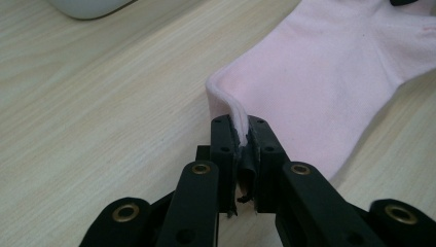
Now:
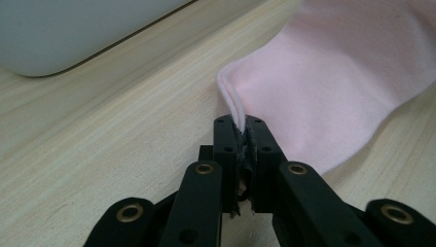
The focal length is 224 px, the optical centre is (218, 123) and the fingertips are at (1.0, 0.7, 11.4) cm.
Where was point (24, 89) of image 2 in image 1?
[70, 30]
